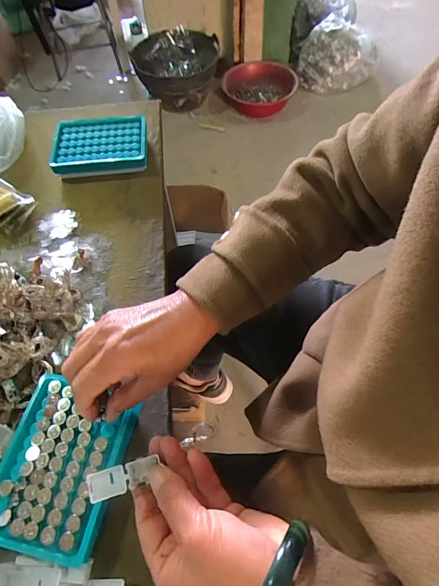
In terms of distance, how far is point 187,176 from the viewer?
147.7 centimetres

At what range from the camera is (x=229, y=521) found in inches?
8.59

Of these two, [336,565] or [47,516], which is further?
[47,516]

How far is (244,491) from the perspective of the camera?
0.43 meters

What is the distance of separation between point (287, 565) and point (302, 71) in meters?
2.00

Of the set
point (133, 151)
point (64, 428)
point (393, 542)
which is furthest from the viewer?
point (133, 151)

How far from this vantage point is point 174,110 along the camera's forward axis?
5.451 ft

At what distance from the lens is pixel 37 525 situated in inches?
10.32

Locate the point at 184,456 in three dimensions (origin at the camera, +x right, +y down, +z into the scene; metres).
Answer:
(-0.026, 0.124, 0.262)

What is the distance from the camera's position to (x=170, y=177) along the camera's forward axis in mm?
1447

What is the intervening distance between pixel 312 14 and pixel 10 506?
2222 millimetres

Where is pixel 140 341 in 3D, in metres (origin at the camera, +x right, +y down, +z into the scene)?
(-0.060, 0.036, 0.260)

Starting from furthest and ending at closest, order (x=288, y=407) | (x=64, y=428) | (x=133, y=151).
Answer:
(x=133, y=151), (x=288, y=407), (x=64, y=428)

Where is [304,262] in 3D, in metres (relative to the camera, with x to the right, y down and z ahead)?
(0.076, -0.028, 0.311)

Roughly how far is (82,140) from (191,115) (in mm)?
1357

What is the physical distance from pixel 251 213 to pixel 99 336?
166 mm

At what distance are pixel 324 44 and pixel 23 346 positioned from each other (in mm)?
1851

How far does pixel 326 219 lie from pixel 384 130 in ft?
0.26

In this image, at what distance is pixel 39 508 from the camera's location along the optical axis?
267 millimetres

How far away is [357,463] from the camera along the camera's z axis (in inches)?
7.47

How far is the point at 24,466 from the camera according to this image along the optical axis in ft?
0.93

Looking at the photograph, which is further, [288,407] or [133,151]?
[133,151]
